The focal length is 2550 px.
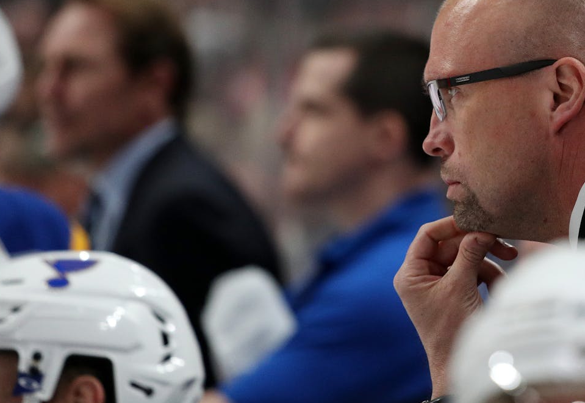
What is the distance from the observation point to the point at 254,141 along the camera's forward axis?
1405 cm

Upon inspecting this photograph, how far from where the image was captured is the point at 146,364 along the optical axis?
4731 millimetres

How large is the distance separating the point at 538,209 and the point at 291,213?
8.23 metres

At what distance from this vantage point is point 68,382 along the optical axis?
15.3 feet

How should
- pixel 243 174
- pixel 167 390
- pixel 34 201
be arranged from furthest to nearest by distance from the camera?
pixel 243 174 → pixel 34 201 → pixel 167 390

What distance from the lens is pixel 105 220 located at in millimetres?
9001

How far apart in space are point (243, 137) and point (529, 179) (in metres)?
9.40

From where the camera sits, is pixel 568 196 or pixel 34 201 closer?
pixel 568 196

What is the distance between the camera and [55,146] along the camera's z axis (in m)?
9.41

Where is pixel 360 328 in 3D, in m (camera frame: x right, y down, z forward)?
(0.19, 0.36, 7.26)

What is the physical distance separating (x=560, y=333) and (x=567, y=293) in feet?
0.20

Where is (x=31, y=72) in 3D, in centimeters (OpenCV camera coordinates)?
(-151, -75, 1477)

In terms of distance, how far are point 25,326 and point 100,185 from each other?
4.45 metres

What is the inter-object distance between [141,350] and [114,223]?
160 inches

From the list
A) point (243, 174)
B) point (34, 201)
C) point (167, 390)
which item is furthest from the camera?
point (243, 174)

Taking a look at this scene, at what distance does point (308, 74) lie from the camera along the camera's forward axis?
889 centimetres

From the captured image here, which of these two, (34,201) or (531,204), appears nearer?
(531,204)

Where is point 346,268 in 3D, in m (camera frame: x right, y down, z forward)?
(0.16, 0.20, 7.68)

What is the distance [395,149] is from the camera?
27.3 ft

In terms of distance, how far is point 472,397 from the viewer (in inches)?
108

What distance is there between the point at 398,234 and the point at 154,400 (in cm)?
305

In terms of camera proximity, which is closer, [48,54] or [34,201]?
[34,201]

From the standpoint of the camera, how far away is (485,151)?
4848 mm
